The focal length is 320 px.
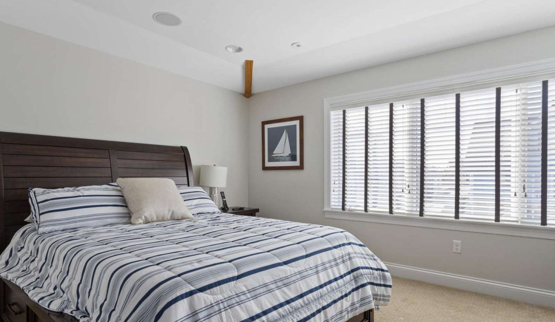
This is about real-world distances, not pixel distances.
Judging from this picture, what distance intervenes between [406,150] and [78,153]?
318 centimetres

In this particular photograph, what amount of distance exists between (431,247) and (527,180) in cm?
102

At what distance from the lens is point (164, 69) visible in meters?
3.58

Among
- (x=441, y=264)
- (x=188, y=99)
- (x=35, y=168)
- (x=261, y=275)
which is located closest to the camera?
(x=261, y=275)

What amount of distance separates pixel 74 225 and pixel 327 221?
8.64 feet

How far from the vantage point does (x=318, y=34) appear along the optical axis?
121 inches

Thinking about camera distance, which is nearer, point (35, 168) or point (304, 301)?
point (304, 301)

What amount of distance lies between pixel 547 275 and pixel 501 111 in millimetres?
1432

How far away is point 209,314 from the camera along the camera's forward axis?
1196mm

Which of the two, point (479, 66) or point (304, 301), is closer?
point (304, 301)

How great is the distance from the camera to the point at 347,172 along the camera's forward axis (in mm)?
3779

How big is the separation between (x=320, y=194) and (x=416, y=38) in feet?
6.55

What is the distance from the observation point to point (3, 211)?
238 cm

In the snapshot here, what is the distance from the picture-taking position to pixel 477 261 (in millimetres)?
2928

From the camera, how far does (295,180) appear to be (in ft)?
13.7

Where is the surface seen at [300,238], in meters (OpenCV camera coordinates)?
(0.14, 0.47, 1.92)

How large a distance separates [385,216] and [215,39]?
258 centimetres

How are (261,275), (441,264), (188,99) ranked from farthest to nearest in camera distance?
1. (188,99)
2. (441,264)
3. (261,275)

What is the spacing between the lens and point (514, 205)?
277 centimetres

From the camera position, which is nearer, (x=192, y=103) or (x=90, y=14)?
(x=90, y=14)

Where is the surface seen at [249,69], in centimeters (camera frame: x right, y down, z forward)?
(-35, -115, 401)

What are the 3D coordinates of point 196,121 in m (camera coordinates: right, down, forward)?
(-1.01, -0.49, 3.96)

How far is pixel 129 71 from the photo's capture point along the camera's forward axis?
3295 millimetres
